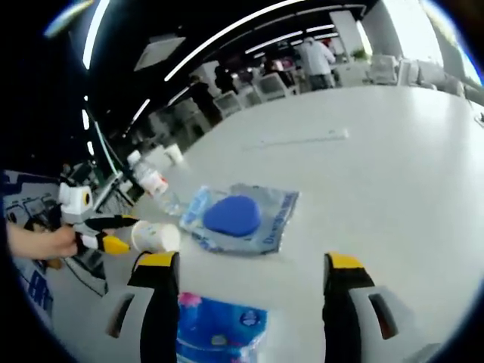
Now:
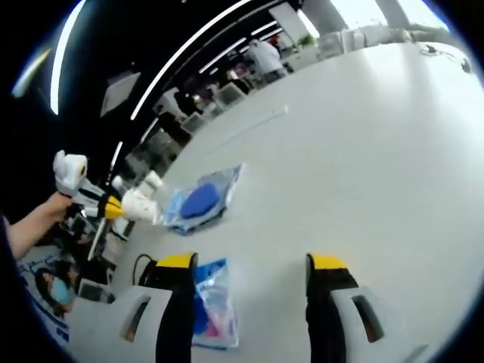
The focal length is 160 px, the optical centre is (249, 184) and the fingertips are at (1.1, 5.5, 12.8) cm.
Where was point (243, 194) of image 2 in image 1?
[293, 233]
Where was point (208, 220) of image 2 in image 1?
[246, 252]
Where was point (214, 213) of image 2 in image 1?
[255, 247]
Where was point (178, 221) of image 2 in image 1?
[199, 228]
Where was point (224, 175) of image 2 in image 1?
[271, 197]
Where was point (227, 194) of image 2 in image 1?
[277, 231]
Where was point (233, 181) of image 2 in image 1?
[286, 216]
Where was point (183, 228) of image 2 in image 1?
[206, 242]
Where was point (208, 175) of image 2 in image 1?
[247, 186]
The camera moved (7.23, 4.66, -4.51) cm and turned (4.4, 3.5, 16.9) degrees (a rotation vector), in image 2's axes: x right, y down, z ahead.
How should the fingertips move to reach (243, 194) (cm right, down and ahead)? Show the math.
Match in image 1: (293, 233)
Lens distortion: small
Corrected for the turn = (293, 233) rotated by (-4.4, -3.5, -16.9) degrees = (298, 232)
Parallax in x = 298 - 243 = 55 px
Pixels from centre = 298 - 249 = 49 px
Depth = (focal length × move right - pixels from centre × move ahead) / parallax = (160 × 7.23 - 49 × (-4.51)) / 55 = (1156.8 - (-220.99)) / 55 = 1377.79 / 55 = 25.1 cm
Right of the camera = (x - centre x) × depth / focal length = (243 - 249) × 25.1 / 160 = -0.9 cm
Down from the camera = (y - centre y) × depth / focal length = (194 - 184) × 25.1 / 160 = 1.6 cm
Offset = (right, down, depth) - fingertips = (-0.9, 1.6, 25.1) - (1.1, 5.5, 12.8) = (-2.0, -3.9, 12.3) cm
If I closed now, would that point be between the fingertips? no
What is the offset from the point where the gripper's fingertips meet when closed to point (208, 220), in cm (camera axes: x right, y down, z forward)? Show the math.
Match in image 1: (246, 252)
Lens distortion: small
Corrected for the turn = (246, 252) rotated by (-4.4, -3.5, -16.9) degrees = (259, 266)
Parallax in x = 259 - 208 = 51 px
Pixels from centre = 259 - 249 = 10 px
Depth = (focal length × move right - pixels from centre × move ahead) / parallax = (160 × 7.23 - 10 × (-4.51)) / 51 = (1156.8 - (-45.1)) / 51 = 1201.9 / 51 = 23.6 cm
Right of the camera ≈ -6.3 cm
Down from the camera ≈ 5.6 cm
Offset = (right, down, depth) - fingertips = (-6.3, 5.6, 23.6) - (1.1, 5.5, 12.8) = (-7.4, 0.1, 10.8) cm
If I closed now, would that point be between the fingertips? no
